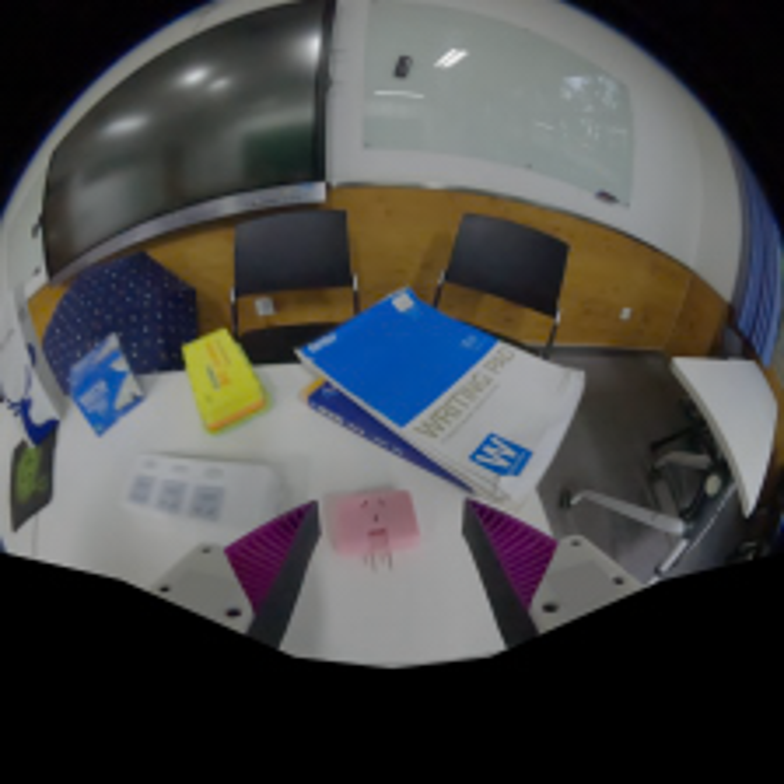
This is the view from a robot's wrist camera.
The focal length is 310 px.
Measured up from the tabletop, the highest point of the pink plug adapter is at 2.7 centimetres.
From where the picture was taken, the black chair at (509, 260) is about 99.0 centimetres away.
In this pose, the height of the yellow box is 4.0 centimetres.
